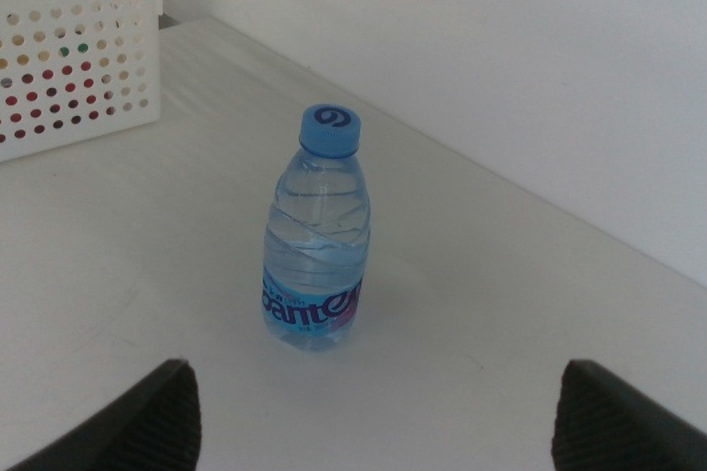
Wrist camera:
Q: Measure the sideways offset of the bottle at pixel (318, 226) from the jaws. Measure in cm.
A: It's 2.5 cm to the left.
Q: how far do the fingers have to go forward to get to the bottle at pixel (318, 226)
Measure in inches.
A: Something like 8.5 in.
